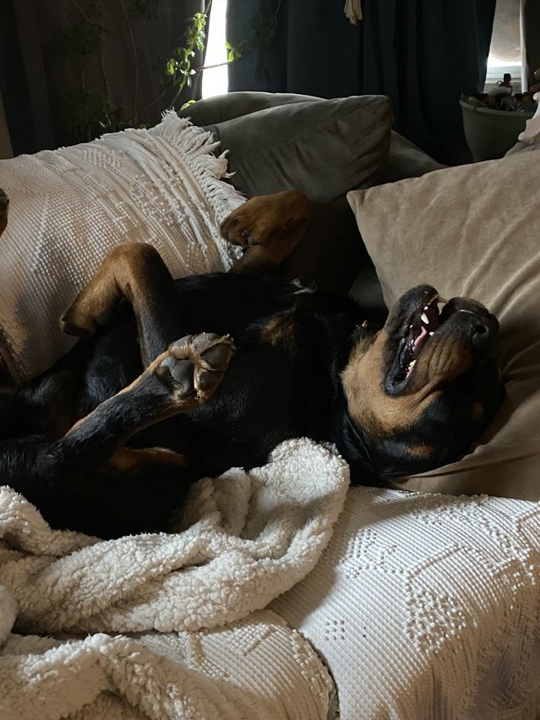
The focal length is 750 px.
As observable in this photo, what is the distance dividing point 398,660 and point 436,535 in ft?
0.76

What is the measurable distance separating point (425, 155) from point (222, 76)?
145cm

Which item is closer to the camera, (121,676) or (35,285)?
(121,676)

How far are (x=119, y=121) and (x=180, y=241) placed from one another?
4.71 ft

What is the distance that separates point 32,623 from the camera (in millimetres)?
1033

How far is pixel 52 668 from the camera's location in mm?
872

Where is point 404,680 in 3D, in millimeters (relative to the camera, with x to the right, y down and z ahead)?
(186, 442, 1000)

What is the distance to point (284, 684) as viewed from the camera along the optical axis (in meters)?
0.98

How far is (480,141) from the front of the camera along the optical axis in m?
2.42

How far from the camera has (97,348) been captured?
1.47 m

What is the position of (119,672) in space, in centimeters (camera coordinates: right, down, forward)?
(-19, 38, 90)

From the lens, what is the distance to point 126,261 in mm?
1427

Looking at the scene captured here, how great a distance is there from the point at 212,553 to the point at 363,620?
242mm

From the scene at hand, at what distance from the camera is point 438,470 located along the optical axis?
128 cm

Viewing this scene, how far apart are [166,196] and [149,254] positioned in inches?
10.6

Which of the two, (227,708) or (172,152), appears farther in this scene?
(172,152)

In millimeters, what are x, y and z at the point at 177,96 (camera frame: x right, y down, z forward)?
(-355, -1003, 2974)

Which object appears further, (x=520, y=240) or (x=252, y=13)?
(x=252, y=13)

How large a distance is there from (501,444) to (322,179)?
30.7 inches

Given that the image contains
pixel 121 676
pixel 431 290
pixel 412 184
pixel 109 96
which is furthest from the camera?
pixel 109 96

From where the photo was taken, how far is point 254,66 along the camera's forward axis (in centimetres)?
308

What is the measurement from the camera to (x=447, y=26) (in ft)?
10.3

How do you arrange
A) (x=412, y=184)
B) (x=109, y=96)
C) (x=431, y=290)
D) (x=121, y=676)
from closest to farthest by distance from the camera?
(x=121, y=676)
(x=431, y=290)
(x=412, y=184)
(x=109, y=96)
